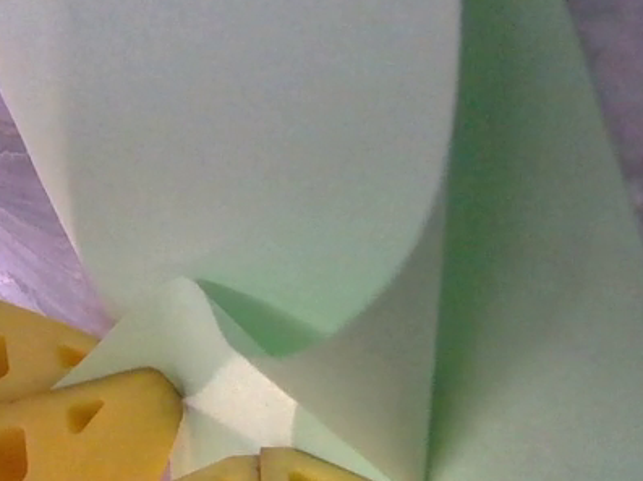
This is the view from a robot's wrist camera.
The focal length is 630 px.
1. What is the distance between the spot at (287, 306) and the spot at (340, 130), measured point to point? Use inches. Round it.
1 inch.
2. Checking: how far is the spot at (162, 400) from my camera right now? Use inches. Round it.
4 inches.
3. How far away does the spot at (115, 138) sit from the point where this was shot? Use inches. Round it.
4 inches.
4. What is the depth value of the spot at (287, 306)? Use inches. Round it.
3 inches.
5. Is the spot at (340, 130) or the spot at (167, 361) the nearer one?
The spot at (340, 130).
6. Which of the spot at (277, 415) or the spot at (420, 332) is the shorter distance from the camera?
The spot at (420, 332).
